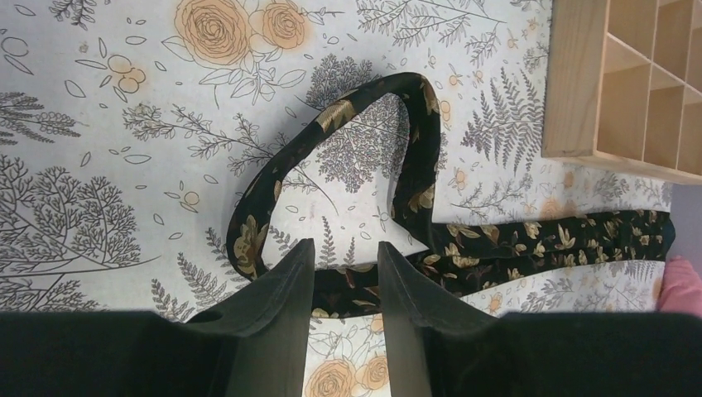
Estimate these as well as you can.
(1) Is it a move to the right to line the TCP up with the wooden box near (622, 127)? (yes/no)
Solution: yes
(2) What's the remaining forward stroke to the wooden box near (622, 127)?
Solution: That'd be 24.1 centimeters.
